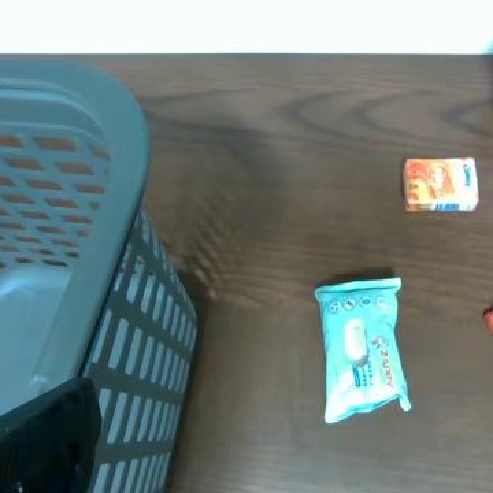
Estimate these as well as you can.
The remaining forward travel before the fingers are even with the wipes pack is 22.9cm.
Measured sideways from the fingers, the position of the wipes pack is 5.3cm right.
